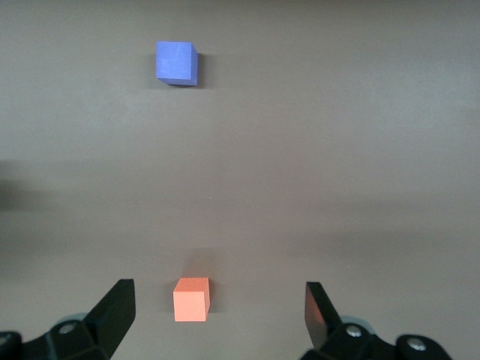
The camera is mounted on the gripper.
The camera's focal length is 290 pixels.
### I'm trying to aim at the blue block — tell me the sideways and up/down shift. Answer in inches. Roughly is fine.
left by 4, then up by 9

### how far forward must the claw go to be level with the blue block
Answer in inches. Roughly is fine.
14

